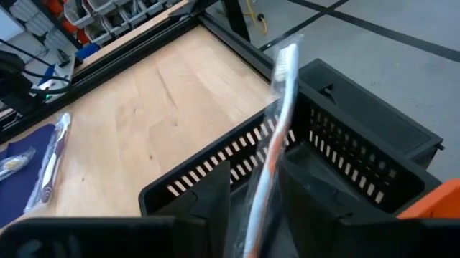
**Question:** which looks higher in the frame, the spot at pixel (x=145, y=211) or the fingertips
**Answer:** the fingertips

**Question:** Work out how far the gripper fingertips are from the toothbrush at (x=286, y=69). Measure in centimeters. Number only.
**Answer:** 10.1

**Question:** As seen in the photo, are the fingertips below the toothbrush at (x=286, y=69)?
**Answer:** yes

